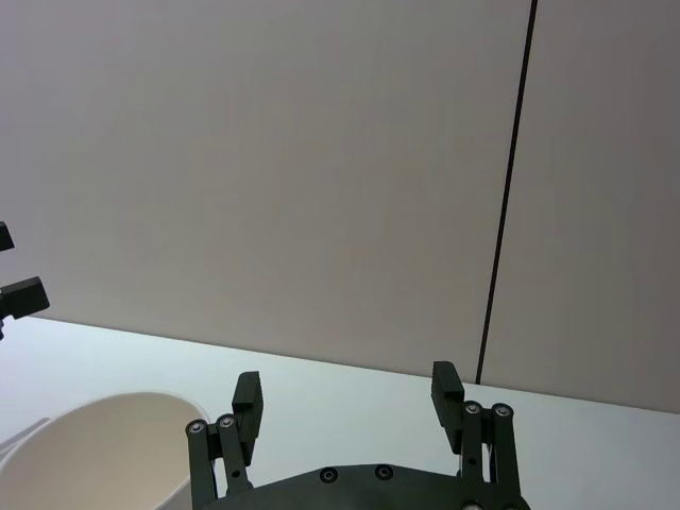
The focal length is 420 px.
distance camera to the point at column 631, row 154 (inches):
12.7
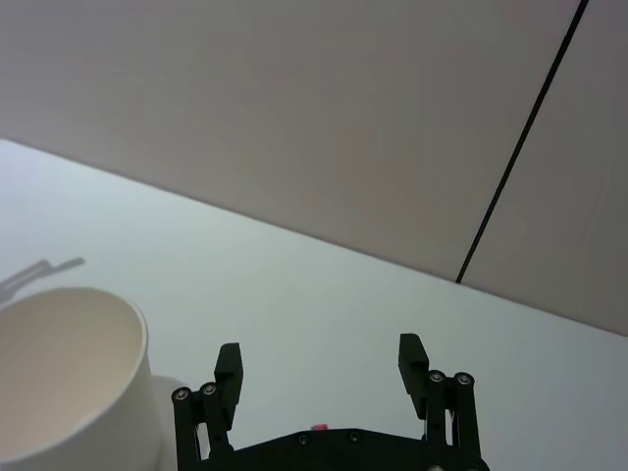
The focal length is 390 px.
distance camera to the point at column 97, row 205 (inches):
18.2
